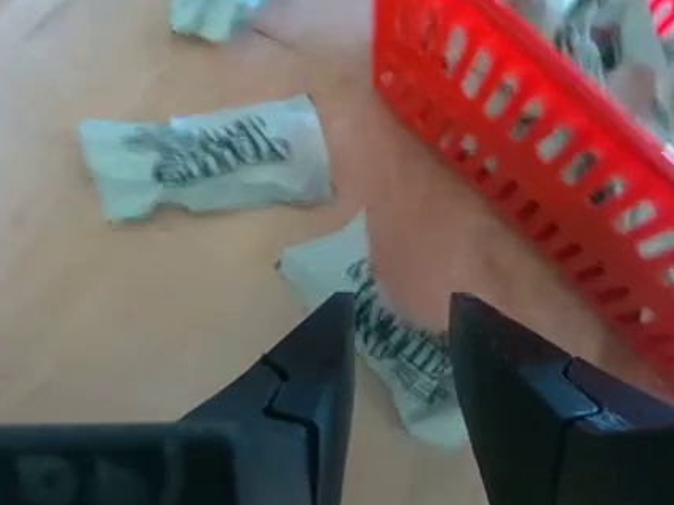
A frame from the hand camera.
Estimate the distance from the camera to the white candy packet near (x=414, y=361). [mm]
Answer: 106 millimetres
